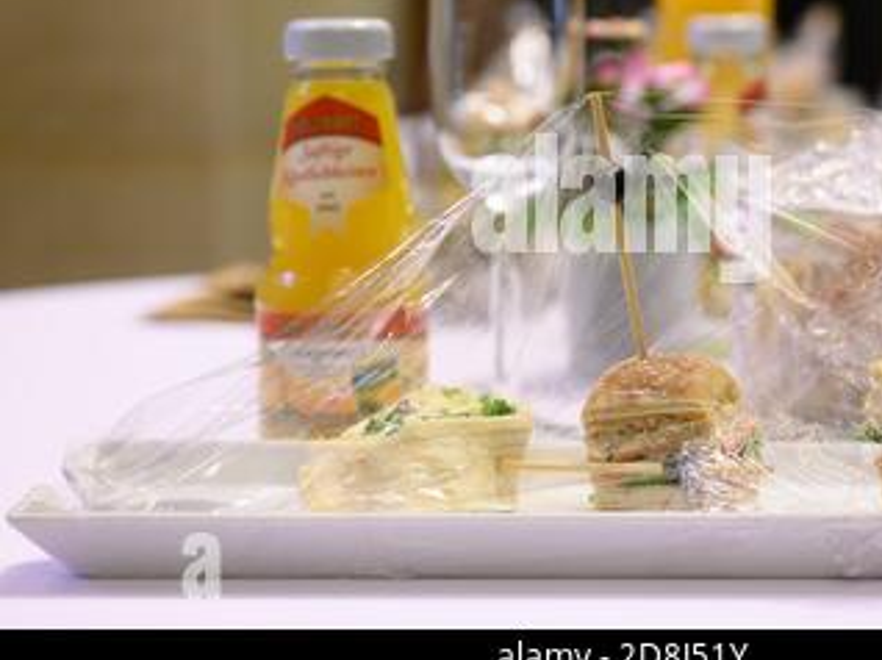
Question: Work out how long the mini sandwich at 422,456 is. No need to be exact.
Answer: Around 7 cm.

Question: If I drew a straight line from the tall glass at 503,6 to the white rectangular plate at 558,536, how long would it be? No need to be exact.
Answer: Around 37 cm.

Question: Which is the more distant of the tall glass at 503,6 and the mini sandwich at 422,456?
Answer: The tall glass.

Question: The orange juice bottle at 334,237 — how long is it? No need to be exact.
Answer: Around 13 cm.

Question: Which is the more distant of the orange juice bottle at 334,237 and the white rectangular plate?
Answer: The orange juice bottle.

